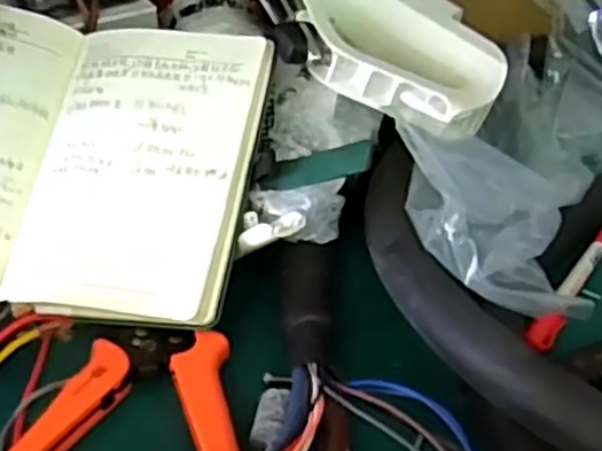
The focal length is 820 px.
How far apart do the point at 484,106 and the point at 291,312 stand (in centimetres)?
18.4

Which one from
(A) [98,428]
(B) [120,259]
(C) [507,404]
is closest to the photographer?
(C) [507,404]

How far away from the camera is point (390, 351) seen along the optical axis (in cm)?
47.8

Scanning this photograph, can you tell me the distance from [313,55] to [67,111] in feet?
0.566

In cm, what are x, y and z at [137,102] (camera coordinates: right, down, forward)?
(-10.8, -8.1, 53.2)

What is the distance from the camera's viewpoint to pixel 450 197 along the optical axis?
410 mm

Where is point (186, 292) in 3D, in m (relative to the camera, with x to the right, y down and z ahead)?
(-0.066, 0.038, 0.468)

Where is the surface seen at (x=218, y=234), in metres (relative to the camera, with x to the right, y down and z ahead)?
(-0.049, 0.005, 0.482)

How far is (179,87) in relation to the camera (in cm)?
53.7

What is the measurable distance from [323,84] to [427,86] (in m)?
0.070

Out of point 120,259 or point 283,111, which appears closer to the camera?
point 120,259

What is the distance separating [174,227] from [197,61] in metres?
0.126

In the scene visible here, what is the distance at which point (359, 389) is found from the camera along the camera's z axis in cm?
39.9

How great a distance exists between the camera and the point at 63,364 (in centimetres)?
47.9

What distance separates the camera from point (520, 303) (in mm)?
417

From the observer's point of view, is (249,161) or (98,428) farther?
(249,161)

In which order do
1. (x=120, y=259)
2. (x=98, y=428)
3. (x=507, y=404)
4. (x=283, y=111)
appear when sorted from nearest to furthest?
(x=507, y=404)
(x=98, y=428)
(x=120, y=259)
(x=283, y=111)

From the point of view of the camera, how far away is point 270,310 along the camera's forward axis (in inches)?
19.75

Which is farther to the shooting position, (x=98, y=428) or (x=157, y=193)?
(x=157, y=193)

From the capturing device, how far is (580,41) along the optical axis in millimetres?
589

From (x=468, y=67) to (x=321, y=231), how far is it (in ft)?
0.499

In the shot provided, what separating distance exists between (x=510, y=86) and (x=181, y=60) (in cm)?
24.7

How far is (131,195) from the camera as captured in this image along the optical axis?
0.502 metres
